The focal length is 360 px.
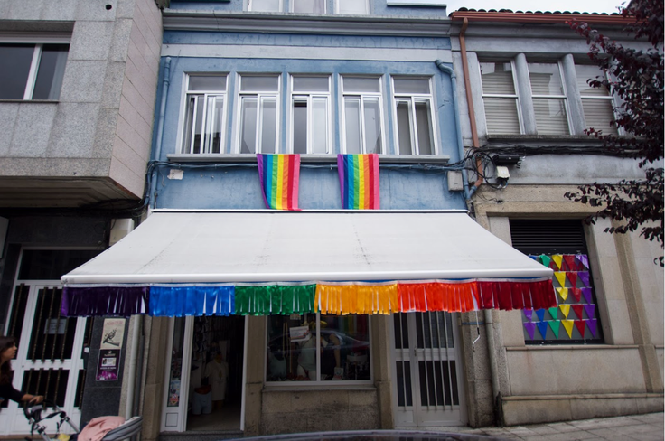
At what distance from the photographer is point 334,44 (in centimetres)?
784

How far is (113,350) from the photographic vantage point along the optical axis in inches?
243

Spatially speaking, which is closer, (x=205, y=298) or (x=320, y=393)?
(x=205, y=298)

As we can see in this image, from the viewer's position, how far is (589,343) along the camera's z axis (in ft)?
22.3

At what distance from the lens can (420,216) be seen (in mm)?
6625

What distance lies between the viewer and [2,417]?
20.3 ft

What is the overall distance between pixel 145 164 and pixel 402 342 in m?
5.94

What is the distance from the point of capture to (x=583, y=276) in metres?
7.10

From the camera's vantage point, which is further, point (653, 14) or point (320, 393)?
point (320, 393)

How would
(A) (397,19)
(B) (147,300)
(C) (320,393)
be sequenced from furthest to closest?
(A) (397,19) > (C) (320,393) > (B) (147,300)

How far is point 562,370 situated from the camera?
21.1 ft

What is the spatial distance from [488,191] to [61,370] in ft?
28.2

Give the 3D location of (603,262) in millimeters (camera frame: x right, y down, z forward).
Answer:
(5254, 816, 6988)

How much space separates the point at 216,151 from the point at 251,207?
5.09ft

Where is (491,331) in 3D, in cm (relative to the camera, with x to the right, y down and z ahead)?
(287, 199, 648)

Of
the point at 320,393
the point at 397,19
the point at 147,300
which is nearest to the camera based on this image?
the point at 147,300

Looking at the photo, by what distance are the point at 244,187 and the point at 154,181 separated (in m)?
1.66

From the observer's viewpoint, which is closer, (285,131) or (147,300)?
(147,300)

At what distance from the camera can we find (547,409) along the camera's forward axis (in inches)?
244

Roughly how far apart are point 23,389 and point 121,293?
4168mm

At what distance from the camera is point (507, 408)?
20.1ft

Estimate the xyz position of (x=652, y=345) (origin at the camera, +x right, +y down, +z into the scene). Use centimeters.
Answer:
(588, 230, 661)

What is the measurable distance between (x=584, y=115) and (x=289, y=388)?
844 centimetres
